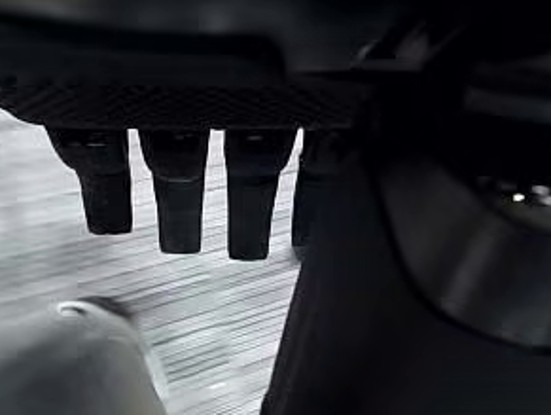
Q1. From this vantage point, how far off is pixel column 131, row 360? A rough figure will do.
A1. 11 inches

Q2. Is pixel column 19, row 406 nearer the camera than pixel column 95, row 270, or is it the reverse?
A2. pixel column 19, row 406

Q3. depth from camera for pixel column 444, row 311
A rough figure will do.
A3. 2 inches

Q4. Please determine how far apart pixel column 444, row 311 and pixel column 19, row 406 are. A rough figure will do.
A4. 7 inches

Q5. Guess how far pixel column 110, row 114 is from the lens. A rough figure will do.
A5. 3 inches

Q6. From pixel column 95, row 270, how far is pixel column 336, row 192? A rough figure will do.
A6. 19 inches

